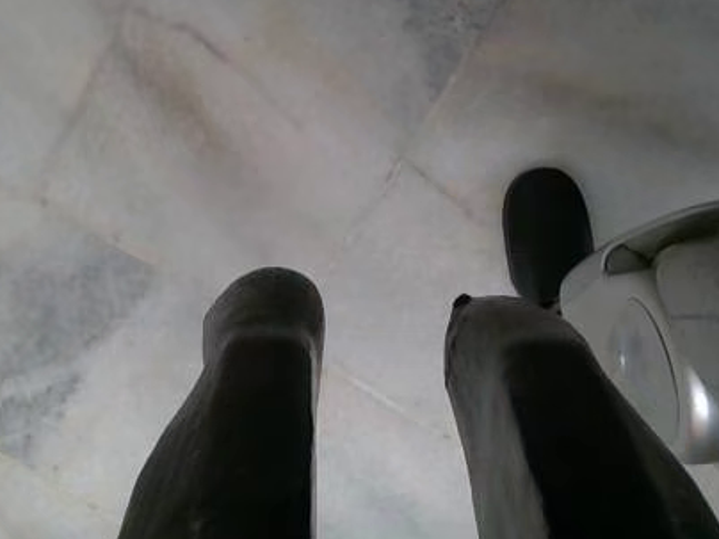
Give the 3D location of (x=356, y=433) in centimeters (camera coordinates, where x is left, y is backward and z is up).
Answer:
(0.3, -68.7, -15.3)

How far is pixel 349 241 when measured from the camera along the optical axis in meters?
0.656

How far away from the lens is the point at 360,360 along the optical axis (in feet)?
2.214

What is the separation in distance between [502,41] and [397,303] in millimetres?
245

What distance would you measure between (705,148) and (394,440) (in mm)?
372

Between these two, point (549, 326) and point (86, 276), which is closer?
point (549, 326)

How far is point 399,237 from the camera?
0.652m

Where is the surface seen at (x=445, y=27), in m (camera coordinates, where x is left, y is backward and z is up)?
(-0.074, -0.616, 0.208)

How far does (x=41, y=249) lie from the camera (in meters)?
0.689

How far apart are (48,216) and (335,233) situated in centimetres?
28.0

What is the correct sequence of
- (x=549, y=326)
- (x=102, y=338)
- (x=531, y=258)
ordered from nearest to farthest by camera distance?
(x=549, y=326) → (x=531, y=258) → (x=102, y=338)

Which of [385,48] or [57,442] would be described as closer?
[385,48]

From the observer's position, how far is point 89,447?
2.368 feet

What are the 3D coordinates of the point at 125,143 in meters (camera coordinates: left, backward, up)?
(0.218, -0.658, 0.118)

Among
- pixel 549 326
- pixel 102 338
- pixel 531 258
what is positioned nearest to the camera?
pixel 549 326

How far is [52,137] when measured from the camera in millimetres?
664

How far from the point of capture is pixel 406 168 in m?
0.640

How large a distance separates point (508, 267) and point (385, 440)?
0.197 metres

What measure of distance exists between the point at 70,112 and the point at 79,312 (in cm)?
19.2

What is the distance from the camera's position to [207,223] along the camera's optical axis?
666 millimetres

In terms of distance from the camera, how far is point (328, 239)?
65.8 cm

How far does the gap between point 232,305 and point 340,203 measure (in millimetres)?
556
